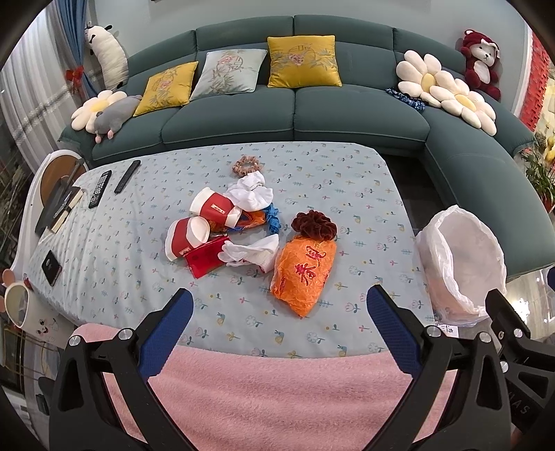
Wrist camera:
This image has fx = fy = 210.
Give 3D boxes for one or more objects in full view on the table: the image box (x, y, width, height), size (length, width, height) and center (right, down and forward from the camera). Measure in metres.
1. orange plastic bag: [271, 235, 65, 82], [0.131, 0.080, 0.035], [0.041, 0.071, 0.335] m
2. red paper cup: [165, 216, 45, 45], [0.088, 0.072, 0.069], [-0.169, 0.024, 0.368] m
3. red paper cup: [190, 187, 52, 41], [0.079, 0.065, 0.082], [-0.106, -0.028, 0.394] m

